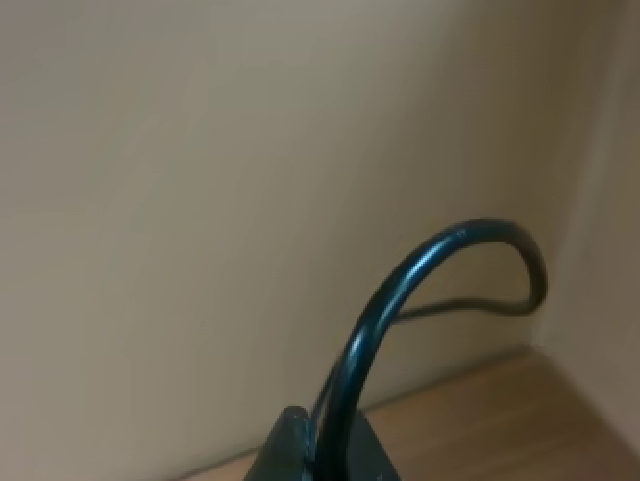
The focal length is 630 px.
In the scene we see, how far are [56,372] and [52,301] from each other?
8.3 centimetres

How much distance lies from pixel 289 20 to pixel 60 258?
262 mm

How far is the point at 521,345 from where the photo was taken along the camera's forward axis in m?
0.869

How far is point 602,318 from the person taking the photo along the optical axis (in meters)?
0.741

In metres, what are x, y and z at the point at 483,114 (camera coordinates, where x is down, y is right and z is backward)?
(-0.123, 0.159, -0.600)

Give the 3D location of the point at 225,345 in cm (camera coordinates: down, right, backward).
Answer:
(10.5, -9.5, -63.9)

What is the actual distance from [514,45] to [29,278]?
46.8 cm

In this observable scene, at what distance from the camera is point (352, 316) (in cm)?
69.5

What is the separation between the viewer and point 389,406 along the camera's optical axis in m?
0.804

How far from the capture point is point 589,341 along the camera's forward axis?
77.1 centimetres

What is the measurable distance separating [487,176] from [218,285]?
0.300 meters

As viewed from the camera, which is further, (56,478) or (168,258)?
(56,478)

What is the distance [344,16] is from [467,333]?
471 mm

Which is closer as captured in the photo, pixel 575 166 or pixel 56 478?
pixel 56 478

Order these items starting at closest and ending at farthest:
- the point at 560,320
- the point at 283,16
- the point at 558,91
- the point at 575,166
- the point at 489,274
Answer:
1. the point at 283,16
2. the point at 558,91
3. the point at 575,166
4. the point at 489,274
5. the point at 560,320

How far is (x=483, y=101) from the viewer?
59.0cm

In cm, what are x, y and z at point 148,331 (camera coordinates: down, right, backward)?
(8.5, -15.9, -58.7)

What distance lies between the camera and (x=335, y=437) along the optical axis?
81mm

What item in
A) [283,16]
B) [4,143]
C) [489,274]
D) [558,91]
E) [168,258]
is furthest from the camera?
[489,274]

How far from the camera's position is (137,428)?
65.2 cm

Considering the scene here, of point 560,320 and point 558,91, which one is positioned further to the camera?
point 560,320

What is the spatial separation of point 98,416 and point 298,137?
0.340 m

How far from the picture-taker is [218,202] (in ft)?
1.756
